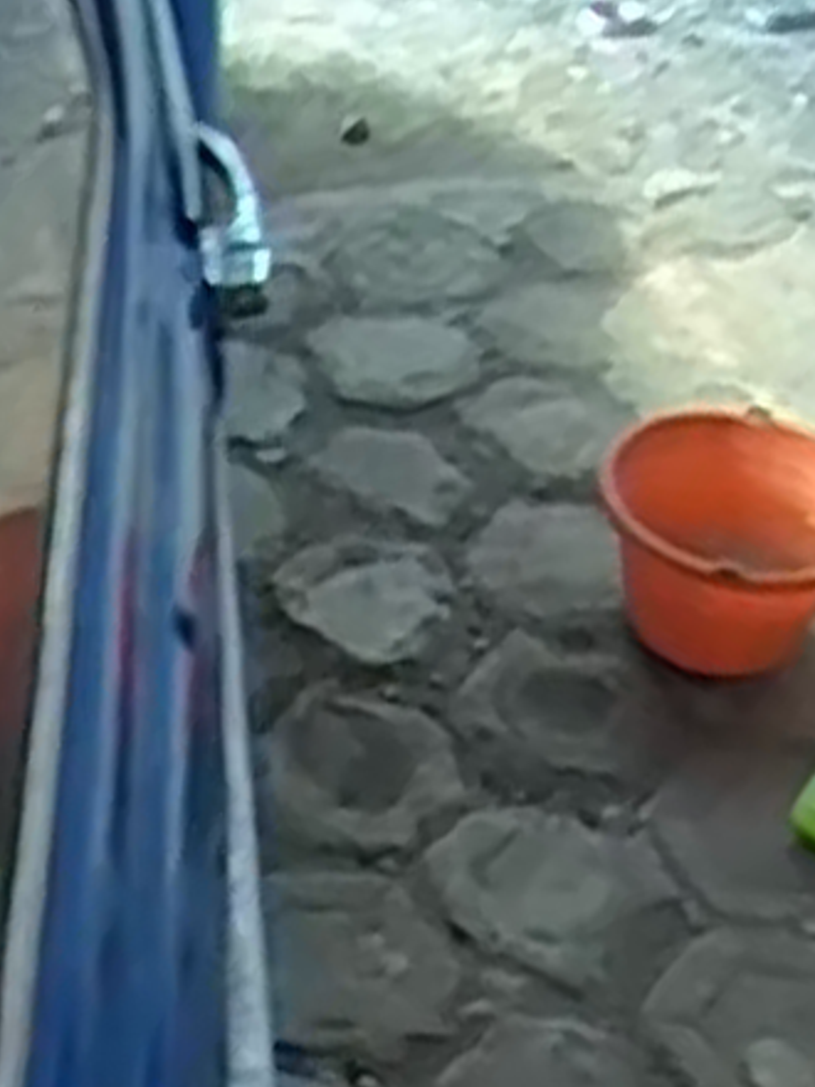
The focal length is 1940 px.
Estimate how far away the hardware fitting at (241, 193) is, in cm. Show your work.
Endpoints: (218, 129), (239, 288)
Real span ≈ 8.0 cm
Span in pixels = √((239 - 218)² + (288 - 129)²) = 160 px
Distance from the camera = focal length · real span / span in pixels = 1940 · 8.0 / 160 = 97.0 cm
